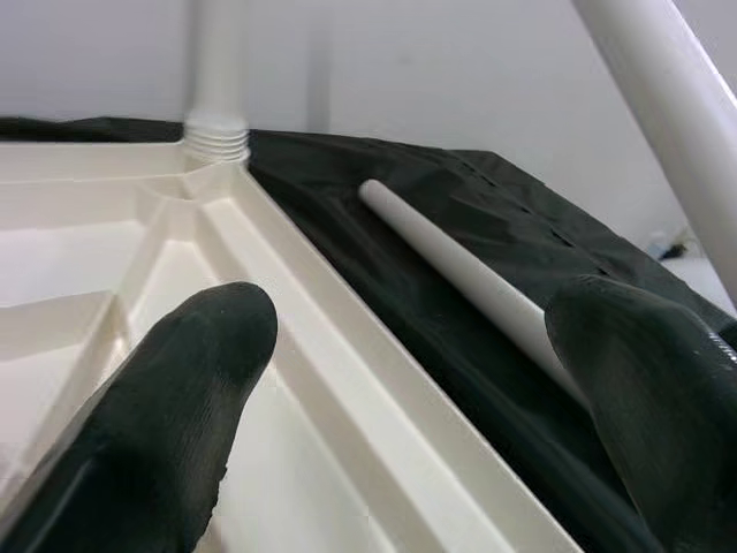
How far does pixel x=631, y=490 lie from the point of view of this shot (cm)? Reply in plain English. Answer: Seen from the camera, pixel x=631, y=490 lies at a depth of 7.4 cm.
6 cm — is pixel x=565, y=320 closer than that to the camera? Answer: No.
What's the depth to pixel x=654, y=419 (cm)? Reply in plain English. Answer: Pixel x=654, y=419 lies at roughly 6.9 cm from the camera.
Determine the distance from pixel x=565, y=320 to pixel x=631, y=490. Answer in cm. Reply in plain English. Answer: Going straight from pixel x=565, y=320 to pixel x=631, y=490 covers 3.2 cm.
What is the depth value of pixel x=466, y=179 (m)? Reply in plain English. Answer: The distance from the camera to pixel x=466, y=179 is 0.630 m.
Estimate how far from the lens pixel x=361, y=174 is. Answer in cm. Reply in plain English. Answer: Pixel x=361, y=174 has a depth from the camera of 55.8 cm.
